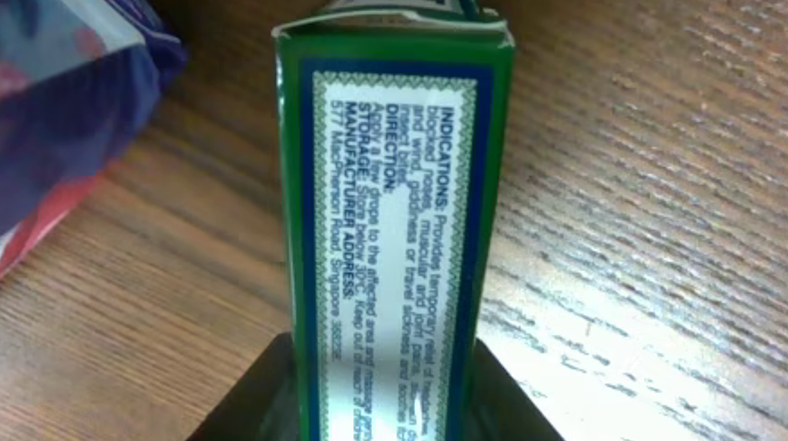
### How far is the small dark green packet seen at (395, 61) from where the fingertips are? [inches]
~2.2 in

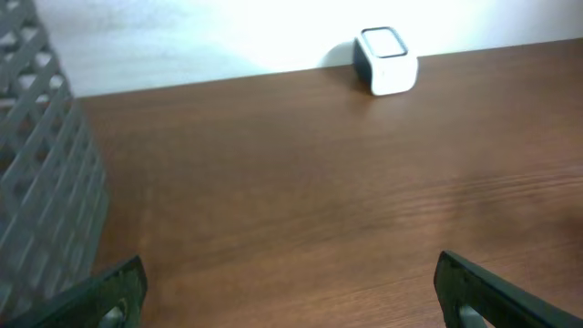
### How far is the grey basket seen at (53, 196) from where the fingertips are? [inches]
~9.2 in

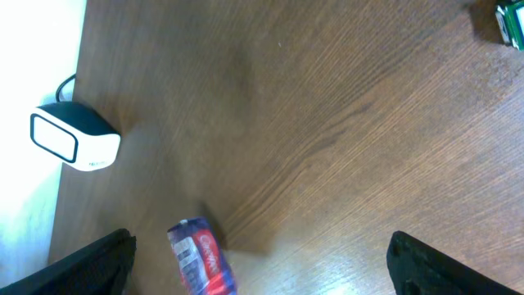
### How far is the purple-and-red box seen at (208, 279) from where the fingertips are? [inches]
~11.5 in

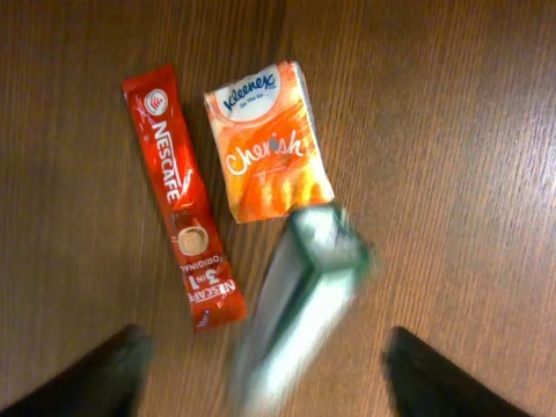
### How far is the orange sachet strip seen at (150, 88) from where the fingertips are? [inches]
~7.1 in

